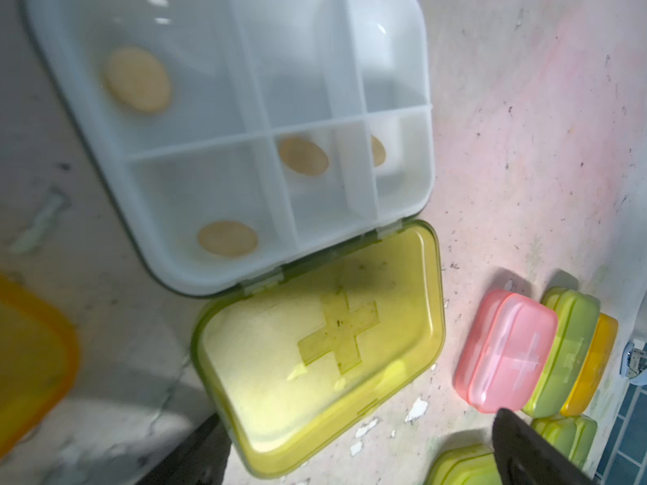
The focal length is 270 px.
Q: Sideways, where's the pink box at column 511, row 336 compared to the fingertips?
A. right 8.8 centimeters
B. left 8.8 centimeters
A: A
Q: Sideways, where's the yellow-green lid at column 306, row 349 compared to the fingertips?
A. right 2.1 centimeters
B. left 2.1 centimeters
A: B
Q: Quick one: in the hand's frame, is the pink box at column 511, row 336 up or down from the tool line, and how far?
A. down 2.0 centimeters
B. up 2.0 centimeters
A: A
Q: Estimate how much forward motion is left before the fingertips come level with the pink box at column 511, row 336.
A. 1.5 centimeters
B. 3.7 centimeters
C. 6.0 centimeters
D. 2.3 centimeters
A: C
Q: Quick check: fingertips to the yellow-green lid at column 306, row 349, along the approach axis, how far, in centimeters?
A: 1.8 centimeters
